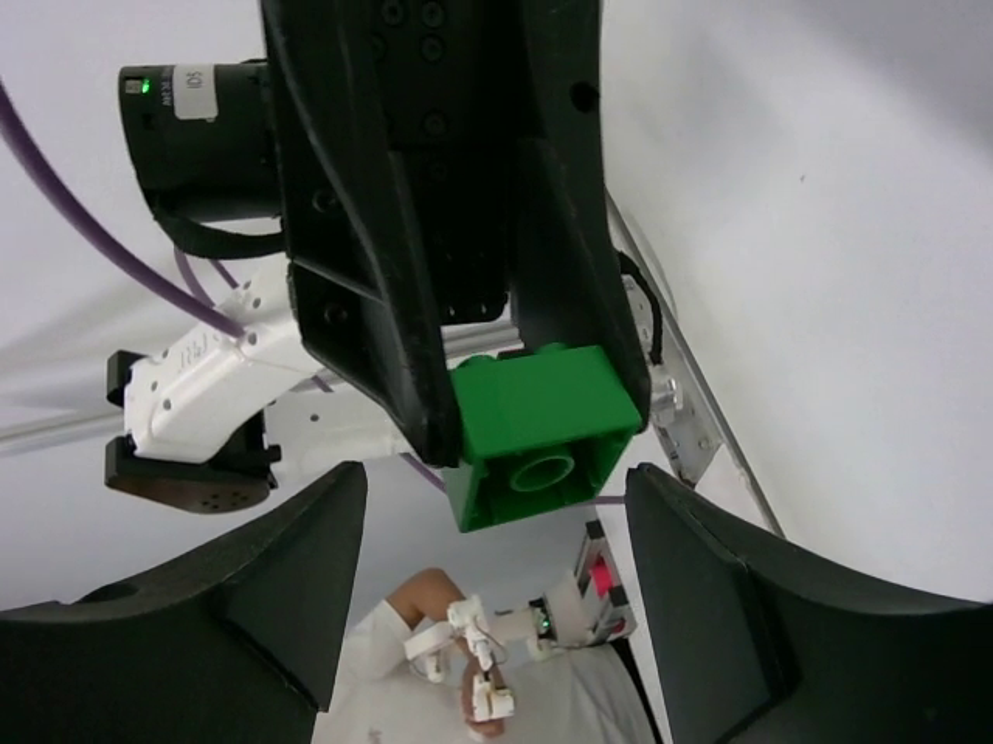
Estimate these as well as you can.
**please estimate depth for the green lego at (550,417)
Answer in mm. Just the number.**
107

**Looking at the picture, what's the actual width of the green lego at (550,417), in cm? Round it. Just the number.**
3

